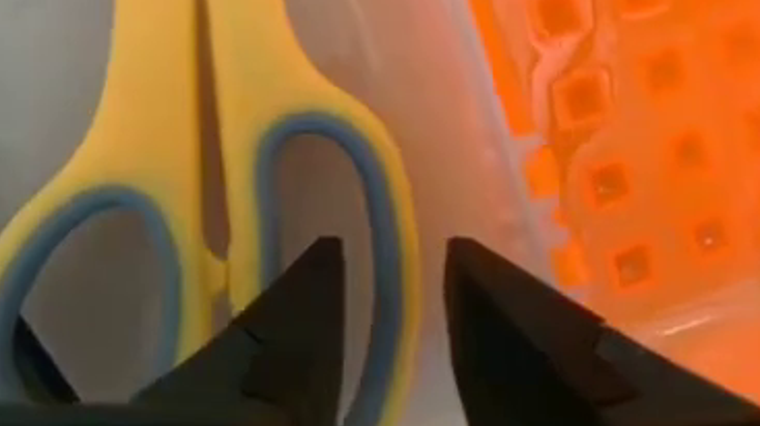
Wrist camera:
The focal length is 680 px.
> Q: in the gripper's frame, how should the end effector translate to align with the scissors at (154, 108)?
left 3.5cm, up 3.0cm
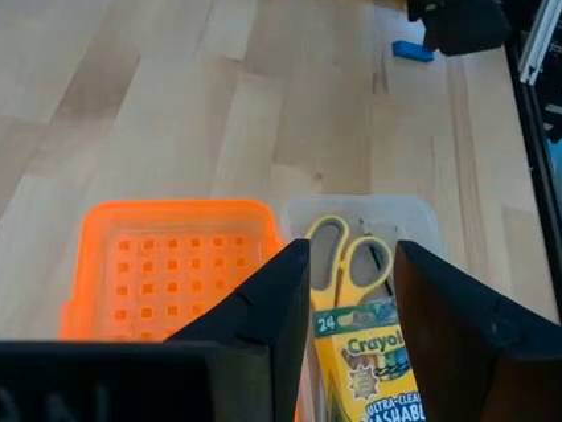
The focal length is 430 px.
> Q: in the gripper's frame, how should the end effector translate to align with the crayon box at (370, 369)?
right 2.6cm, down 15.2cm
